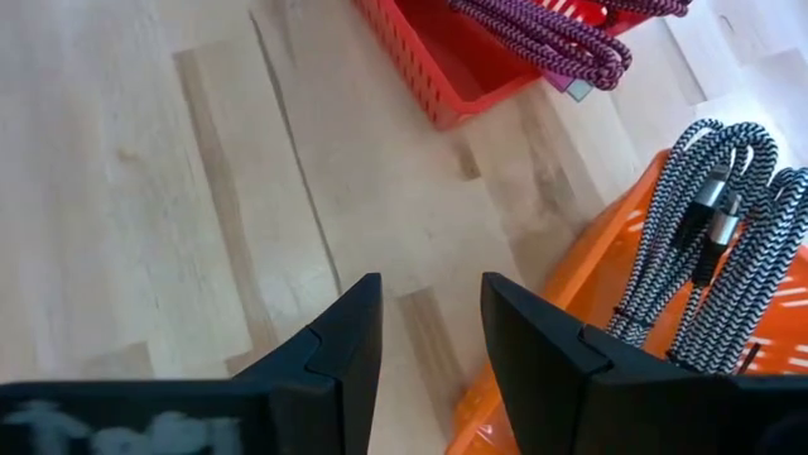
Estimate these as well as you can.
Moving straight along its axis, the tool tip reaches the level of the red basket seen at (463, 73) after 138 mm.
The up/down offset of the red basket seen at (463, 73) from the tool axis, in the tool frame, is 54 mm up.
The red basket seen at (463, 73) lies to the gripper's right.
